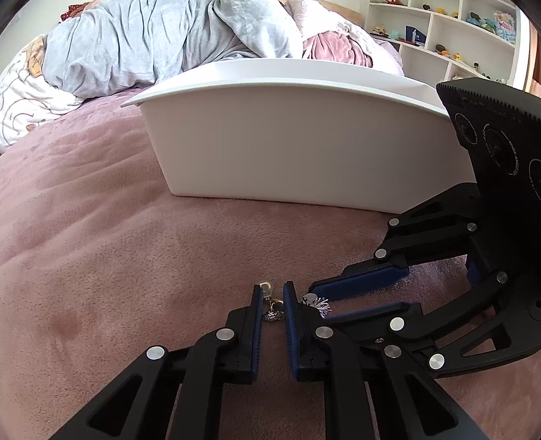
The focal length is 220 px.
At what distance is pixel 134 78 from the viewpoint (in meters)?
0.497

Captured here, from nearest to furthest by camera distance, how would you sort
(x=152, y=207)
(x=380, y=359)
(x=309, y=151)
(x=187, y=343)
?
(x=380, y=359) → (x=187, y=343) → (x=309, y=151) → (x=152, y=207)

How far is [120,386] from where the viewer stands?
4.3 cm

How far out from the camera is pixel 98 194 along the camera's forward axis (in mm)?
175

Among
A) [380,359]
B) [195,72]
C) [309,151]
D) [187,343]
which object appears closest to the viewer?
[380,359]

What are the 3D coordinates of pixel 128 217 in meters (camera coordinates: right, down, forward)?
(-0.117, -0.004, 0.158)

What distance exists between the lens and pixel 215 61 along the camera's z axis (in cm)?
53.9

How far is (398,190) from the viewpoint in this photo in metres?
0.153

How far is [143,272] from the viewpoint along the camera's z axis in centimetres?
11.8

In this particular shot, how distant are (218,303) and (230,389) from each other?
4.6 centimetres

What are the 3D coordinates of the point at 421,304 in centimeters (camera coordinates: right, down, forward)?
(9.9, 5.3, 11.3)

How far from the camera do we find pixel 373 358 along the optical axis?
0.065 metres

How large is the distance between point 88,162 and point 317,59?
824mm

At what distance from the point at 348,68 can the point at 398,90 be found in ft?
0.231

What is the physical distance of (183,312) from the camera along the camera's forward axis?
4.08 inches

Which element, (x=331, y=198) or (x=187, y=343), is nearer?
(x=187, y=343)

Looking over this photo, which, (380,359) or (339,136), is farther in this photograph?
(339,136)

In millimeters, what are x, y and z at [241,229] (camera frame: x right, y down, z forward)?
(-19, 6, 150)

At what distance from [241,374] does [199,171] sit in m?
0.144

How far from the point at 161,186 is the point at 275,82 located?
0.480 ft

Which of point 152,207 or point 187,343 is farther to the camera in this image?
point 152,207

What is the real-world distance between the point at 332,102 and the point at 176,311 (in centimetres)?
14.1

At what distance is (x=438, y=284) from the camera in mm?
123
